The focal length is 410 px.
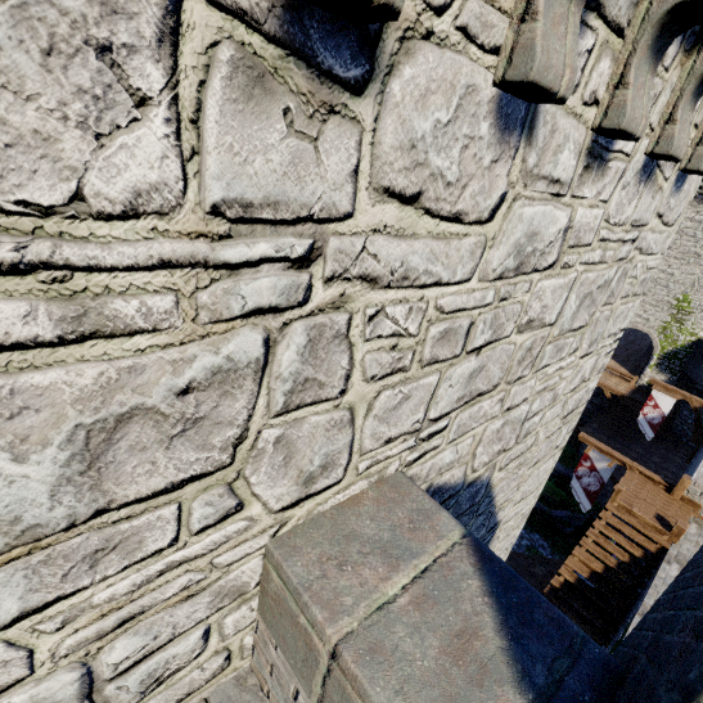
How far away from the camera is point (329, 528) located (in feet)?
6.87

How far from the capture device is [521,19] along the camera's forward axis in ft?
4.66

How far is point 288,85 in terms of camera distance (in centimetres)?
105

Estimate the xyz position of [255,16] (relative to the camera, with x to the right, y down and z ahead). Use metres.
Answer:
(-0.22, -0.78, 0.93)

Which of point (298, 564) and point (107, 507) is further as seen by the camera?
point (298, 564)

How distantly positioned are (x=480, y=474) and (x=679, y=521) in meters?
12.7

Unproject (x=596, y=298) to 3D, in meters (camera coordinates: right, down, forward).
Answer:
(2.16, -0.47, 3.63)

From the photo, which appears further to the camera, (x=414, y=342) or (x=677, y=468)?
(x=677, y=468)

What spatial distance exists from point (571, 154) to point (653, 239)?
2.49 m

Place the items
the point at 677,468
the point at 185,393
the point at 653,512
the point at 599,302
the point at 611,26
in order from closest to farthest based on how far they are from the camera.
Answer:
the point at 185,393, the point at 611,26, the point at 599,302, the point at 653,512, the point at 677,468

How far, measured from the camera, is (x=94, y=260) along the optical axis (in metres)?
0.95

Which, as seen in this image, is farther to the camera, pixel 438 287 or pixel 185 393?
pixel 438 287

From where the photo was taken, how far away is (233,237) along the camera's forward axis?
1.15 metres

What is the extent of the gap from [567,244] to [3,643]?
10.7 feet

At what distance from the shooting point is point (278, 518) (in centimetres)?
194

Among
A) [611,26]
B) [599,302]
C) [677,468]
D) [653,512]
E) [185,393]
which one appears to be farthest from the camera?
[677,468]

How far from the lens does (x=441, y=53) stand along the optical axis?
1.32 metres

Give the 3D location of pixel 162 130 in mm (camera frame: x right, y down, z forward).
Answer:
(-429, -502, 917)

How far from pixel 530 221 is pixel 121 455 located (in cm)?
218

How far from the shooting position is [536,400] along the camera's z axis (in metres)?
3.83

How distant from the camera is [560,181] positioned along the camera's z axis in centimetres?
224

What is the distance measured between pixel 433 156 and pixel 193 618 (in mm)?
2197

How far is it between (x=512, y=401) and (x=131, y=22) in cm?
330
